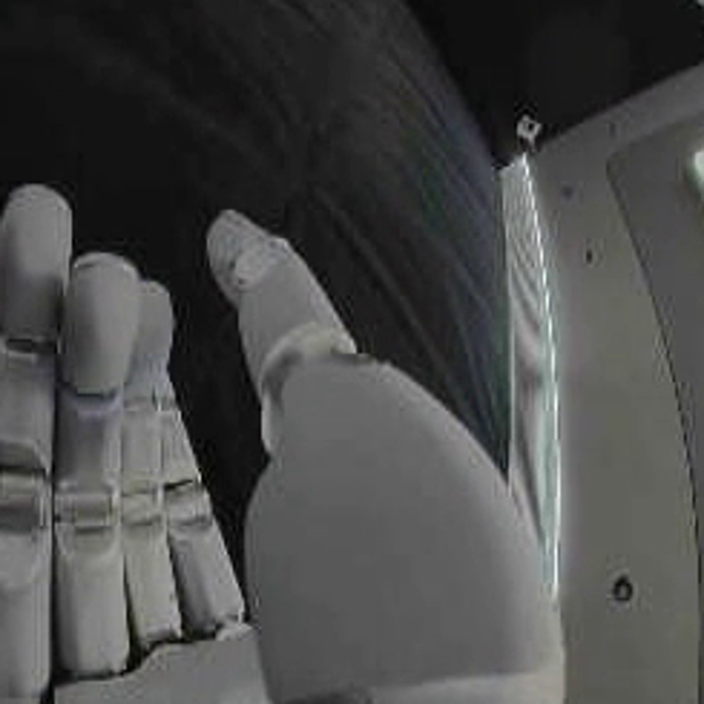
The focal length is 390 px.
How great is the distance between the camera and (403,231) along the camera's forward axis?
55.11 inches

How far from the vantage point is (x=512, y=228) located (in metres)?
2.529

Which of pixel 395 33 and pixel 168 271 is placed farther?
pixel 395 33

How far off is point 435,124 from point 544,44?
1159 mm

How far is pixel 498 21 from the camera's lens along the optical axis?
7.401 ft

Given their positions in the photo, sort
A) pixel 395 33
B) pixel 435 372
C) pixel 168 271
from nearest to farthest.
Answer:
pixel 168 271 < pixel 435 372 < pixel 395 33

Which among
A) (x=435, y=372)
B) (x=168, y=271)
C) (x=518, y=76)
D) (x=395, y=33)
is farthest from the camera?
(x=518, y=76)

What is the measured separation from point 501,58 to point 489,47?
0.323 ft

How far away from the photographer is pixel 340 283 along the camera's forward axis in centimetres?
105.9

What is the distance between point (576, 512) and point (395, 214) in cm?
127.9

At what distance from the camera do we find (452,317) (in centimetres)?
157.8

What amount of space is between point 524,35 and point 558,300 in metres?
1.437

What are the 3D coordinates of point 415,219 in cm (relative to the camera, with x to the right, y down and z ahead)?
(25.3, -40.7, 150.0)

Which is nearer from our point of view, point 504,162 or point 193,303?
point 193,303

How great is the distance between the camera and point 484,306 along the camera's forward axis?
6.296 feet

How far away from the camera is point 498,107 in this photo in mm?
2647

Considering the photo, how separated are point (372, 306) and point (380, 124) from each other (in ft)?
2.223

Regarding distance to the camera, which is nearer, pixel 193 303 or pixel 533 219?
pixel 193 303

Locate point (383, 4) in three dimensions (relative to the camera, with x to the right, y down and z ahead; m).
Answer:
(0.258, -1.530, 1.894)

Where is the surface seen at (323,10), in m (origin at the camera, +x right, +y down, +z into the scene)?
(-0.050, -1.090, 1.357)

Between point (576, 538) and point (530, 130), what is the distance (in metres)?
2.228

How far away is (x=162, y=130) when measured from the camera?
70.1 cm

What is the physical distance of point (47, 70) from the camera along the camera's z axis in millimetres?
505
